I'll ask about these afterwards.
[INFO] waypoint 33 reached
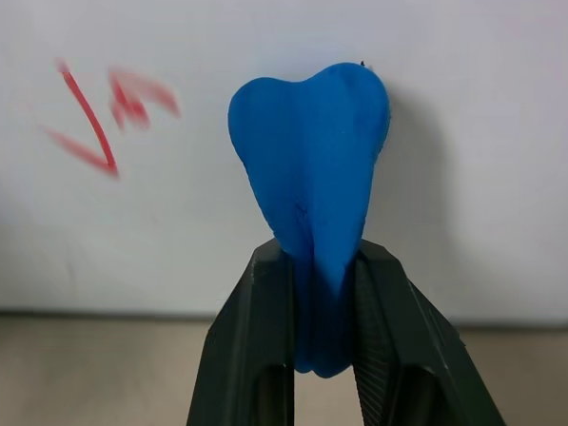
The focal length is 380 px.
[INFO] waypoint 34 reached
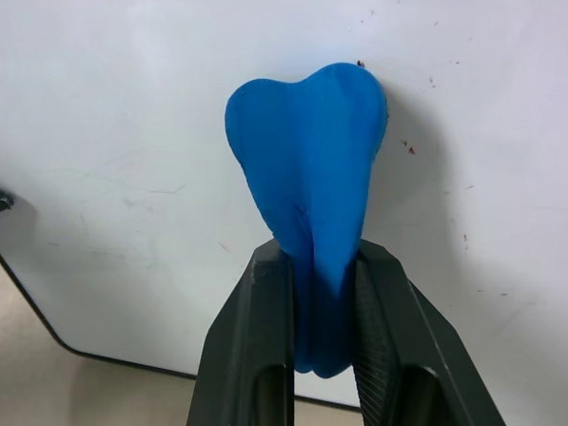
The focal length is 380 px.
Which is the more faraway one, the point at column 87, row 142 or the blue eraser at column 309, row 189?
the point at column 87, row 142

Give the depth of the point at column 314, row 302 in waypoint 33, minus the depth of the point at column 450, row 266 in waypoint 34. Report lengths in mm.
-30 millimeters

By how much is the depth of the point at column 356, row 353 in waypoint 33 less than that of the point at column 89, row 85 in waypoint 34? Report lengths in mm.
26 millimeters

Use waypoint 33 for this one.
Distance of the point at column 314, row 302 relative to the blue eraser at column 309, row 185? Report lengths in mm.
26 millimeters

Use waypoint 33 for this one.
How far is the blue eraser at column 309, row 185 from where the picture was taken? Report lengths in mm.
85 millimeters

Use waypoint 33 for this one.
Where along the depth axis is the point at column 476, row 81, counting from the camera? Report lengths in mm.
99 millimeters

